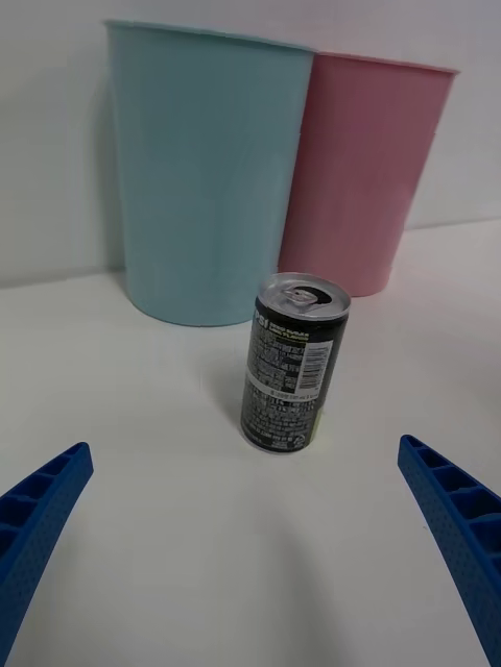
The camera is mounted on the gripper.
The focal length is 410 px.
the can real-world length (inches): 4.4
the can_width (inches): 1.9
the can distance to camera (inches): 8.3
